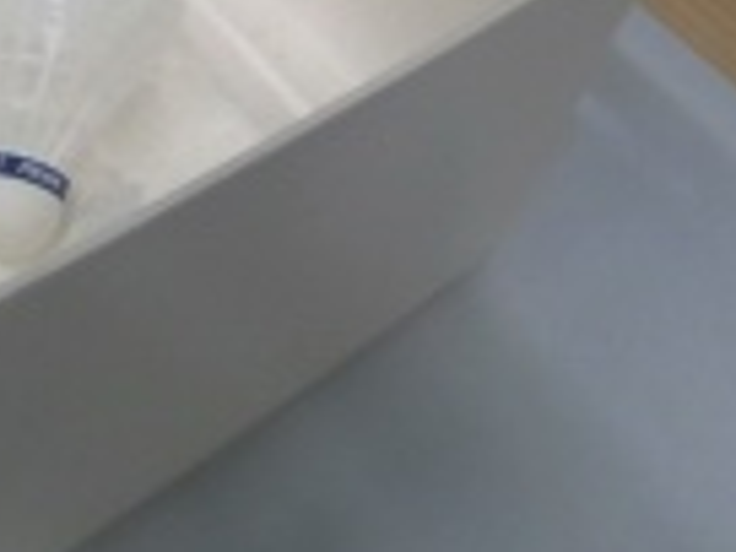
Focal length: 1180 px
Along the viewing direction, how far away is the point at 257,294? The z-distance from the camera to the point at 257,294 is 8 inches.
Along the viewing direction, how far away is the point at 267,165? The z-distance from the camera to the point at 267,165 is 7 inches.
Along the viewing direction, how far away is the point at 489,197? The z-distance from the camera to the point at 489,197 is 11 inches.
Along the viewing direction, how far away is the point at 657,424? The z-distance from the camera to the point at 657,424 is 13 inches.
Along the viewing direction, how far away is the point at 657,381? The z-distance from the camera to the point at 657,381 is 13 inches.
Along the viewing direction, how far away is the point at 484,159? The z-distance from the camera to the point at 484,159 is 10 inches.
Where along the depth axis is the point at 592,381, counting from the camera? Looking through the camera, the point at 592,381 is about 13 inches away.
